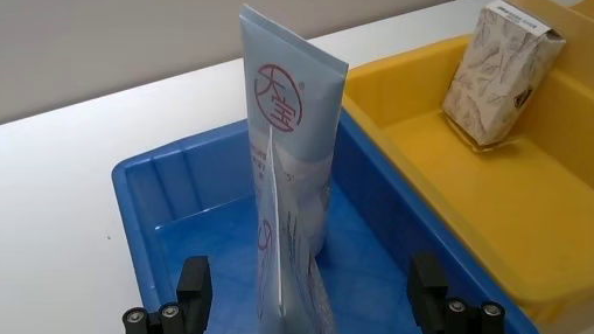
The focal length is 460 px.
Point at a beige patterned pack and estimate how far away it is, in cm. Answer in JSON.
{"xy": [511, 50], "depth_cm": 36.9}
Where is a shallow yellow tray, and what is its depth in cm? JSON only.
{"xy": [560, 210], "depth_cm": 37.1}
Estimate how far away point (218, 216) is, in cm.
39.4
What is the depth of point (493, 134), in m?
0.409
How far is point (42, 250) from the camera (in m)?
0.370
